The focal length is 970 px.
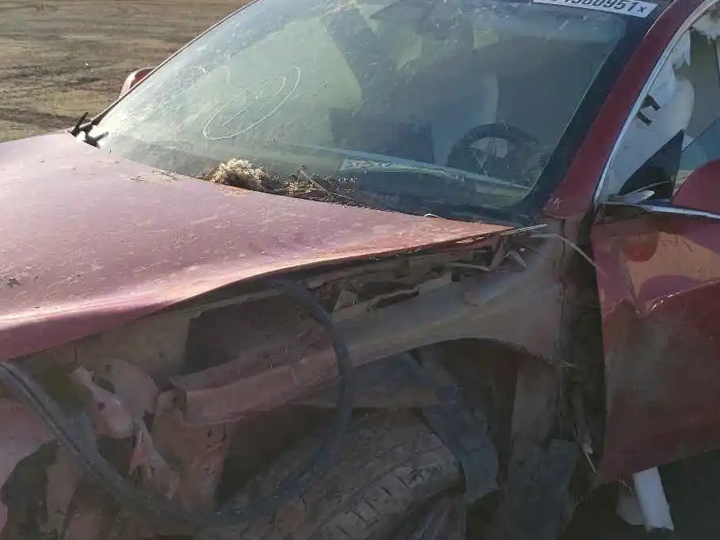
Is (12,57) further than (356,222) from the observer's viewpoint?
Yes

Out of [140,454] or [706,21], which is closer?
[140,454]

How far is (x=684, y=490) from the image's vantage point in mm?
3324

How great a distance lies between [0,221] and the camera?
2304mm

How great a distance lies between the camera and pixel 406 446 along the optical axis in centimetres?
221

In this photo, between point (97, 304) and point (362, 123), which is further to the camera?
point (362, 123)

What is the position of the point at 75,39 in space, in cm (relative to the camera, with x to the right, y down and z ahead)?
(-461, -373, 1579)

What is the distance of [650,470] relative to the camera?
9.75 ft

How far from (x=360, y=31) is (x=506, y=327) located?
1.25 metres

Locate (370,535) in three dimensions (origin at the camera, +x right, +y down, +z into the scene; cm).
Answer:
(2, 57, 208)

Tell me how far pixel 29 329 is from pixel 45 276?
0.26m

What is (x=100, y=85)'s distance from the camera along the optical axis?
36.2 ft

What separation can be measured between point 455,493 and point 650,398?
2.11 feet

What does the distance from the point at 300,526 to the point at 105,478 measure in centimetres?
48

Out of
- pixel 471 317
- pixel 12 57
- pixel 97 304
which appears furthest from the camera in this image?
pixel 12 57

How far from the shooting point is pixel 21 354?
5.54 feet

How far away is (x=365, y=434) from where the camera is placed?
2.21 metres

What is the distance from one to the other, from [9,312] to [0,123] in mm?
7489

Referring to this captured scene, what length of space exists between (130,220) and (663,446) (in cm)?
158

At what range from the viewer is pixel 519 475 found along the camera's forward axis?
2478 millimetres

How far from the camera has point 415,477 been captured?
7.09ft

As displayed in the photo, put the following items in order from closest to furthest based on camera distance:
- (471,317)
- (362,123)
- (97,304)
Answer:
1. (97,304)
2. (471,317)
3. (362,123)

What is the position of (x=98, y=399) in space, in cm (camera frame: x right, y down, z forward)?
(-48, 24, 178)
